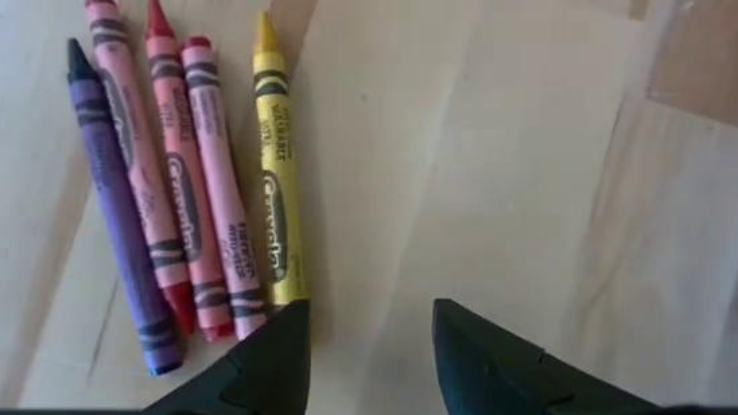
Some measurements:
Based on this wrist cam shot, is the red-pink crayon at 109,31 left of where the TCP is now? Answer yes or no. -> Yes
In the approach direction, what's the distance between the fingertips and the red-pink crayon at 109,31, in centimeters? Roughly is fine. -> 3 centimeters
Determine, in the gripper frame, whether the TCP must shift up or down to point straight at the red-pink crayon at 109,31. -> Up
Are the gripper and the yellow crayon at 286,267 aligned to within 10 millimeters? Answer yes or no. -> No
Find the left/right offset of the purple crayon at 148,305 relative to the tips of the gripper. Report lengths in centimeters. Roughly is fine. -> Left 6 centimeters
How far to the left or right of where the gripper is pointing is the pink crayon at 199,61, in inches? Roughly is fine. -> Left 2 inches
